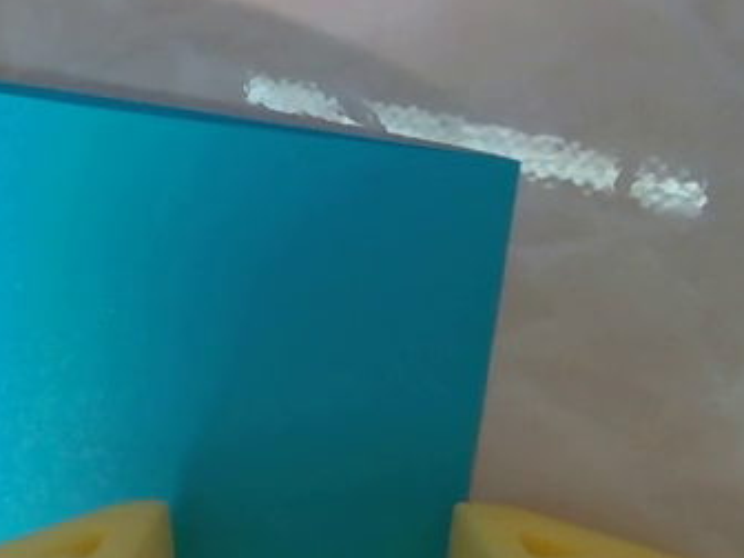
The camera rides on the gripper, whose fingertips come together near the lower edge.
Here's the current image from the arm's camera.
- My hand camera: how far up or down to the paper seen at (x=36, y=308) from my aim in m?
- 0.016 metres up
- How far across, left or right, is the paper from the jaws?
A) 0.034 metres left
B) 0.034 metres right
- A
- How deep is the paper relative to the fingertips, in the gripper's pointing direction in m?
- 0.022 metres
